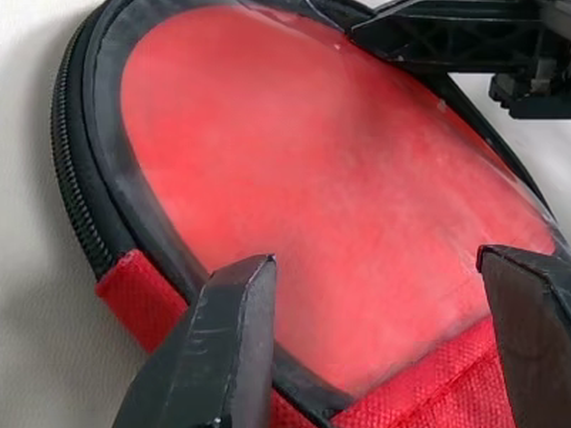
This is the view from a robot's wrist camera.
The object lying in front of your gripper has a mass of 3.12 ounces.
what is distance of the spot at 427,387 to the camera
I need it in cm. A rough figure will do. Answer in JSON.
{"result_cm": 14}
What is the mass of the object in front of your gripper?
3.12 ounces
From the camera, how far is the spot at 214,283? I need it in cm. A rough figure will do. Answer in JSON.
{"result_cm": 9}
Is the camera closer to the red cover at 322,150 than to the spot at 444,121? Answer in JSON.
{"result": true}
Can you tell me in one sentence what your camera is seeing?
A close-up of a red item with black edging, a black zip and a smooth, shiny panel, lying on a pale surface with black gripper parts around the edges of the view.
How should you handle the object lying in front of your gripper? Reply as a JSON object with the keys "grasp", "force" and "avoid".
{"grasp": "pinch the fabric at the edge", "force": "gentle but firm", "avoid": "scratching the smooth panel or snagging the zip"}
